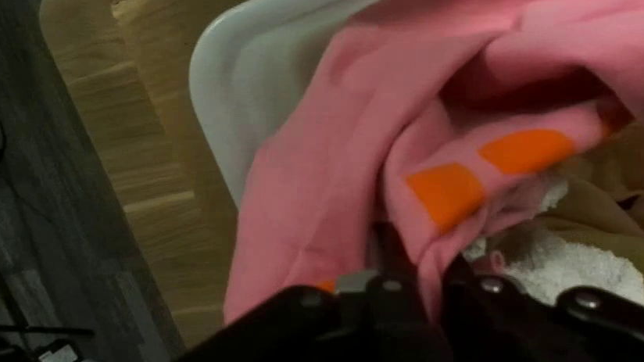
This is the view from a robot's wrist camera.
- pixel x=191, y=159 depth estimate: 38.5 centimetres.
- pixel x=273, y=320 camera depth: 11.3 centimetres.
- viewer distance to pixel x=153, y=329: 186.9 centimetres.
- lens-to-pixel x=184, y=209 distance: 72.3 centimetres.
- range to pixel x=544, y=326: 10.6 centimetres.
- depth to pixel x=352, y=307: 12.7 centimetres.
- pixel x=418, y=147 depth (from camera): 15.9 centimetres.
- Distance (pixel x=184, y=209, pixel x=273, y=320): 63.2 centimetres.
